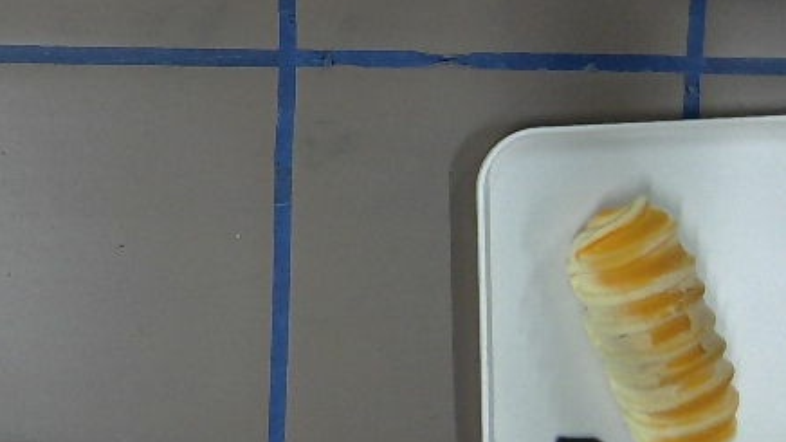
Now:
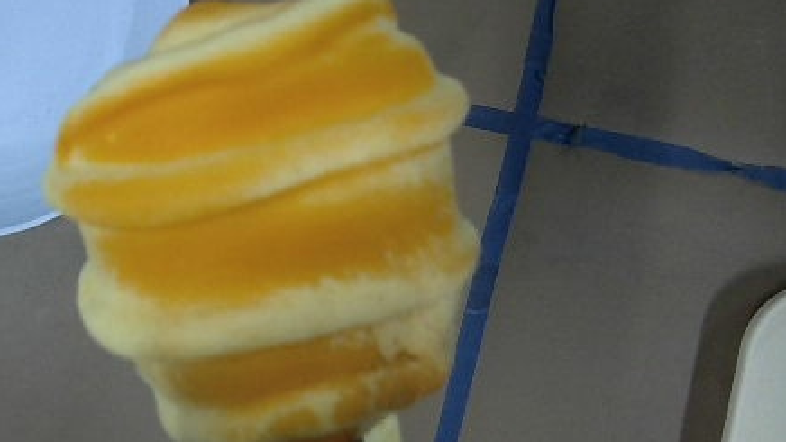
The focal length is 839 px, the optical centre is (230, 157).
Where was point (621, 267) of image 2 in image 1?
[381, 149]
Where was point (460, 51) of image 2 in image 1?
[229, 11]
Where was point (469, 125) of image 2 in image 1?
[246, 65]
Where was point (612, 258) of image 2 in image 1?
[373, 144]
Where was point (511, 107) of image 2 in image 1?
[275, 46]
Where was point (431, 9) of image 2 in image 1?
out of view
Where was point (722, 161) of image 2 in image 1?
[437, 56]
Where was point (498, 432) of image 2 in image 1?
[318, 291]
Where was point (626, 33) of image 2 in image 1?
out of view
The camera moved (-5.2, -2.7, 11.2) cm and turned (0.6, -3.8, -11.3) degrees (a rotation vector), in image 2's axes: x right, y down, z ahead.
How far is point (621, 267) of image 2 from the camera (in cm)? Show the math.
In image 1: (381, 149)
Lens distortion: small
With the camera's turn undone = (381, 149) rotated by (-0.6, 3.8, 11.3) degrees = (437, 193)
Parallax in x = 437 - 621 = -184 px
Pixels from centre = 437 - 230 = 207 px
Depth = (focal length * move right - pixels from centre * move ahead) / parallax = (839 * (-5.2) - 207 * 11.2) / (-184) = (-4362.8 - 2318.4) / (-184) = -6681.2 / (-184) = 36.3 cm
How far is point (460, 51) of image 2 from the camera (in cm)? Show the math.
In image 1: (229, 11)
Lens distortion: small
With the camera's turn undone = (229, 11) rotated by (-0.6, 3.8, 11.3) degrees = (312, 28)
Parallax in x = 312 - 460 = -148 px
Pixels from centre = 312 - 230 = 82 px
Depth = (focal length * move right - pixels from centre * move ahead) / parallax = (839 * (-5.2) - 82 * 11.2) / (-148) = (-4362.8 - 918.4) / (-148) = -5281.2 / (-148) = 35.7 cm
